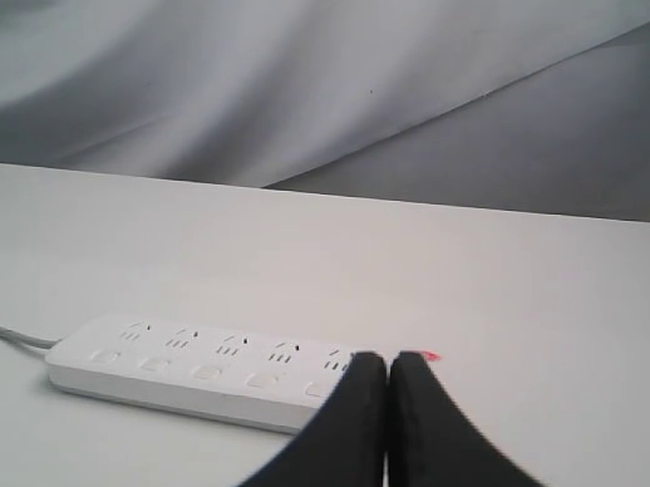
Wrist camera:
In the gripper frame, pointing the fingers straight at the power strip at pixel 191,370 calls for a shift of 5 inches left and 6 inches down.
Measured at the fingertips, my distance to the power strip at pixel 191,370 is 13 inches.
